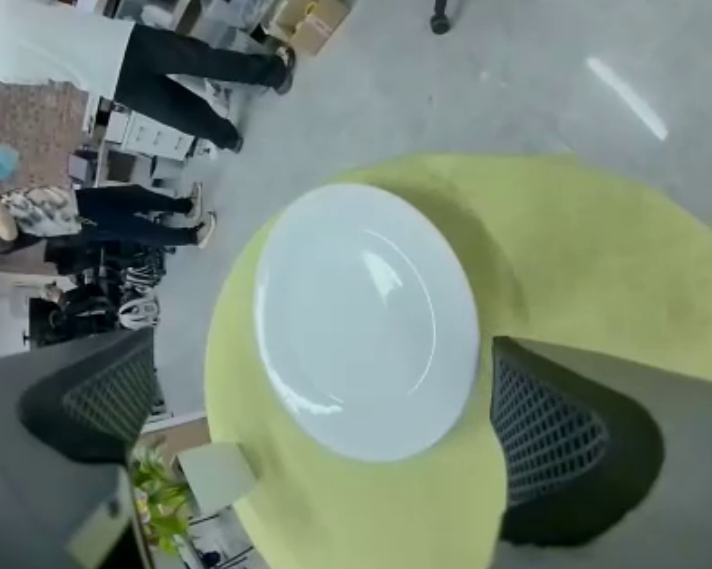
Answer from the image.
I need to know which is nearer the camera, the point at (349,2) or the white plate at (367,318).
The white plate at (367,318)

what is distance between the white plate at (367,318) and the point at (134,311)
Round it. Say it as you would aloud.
Three hundred eleven centimetres

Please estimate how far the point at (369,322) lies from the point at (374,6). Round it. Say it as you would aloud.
One hundred thirty centimetres

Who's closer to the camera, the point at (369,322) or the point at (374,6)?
The point at (369,322)

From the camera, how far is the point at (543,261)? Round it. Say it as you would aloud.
Ten centimetres

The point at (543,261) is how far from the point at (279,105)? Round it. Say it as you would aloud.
One hundred forty-four centimetres

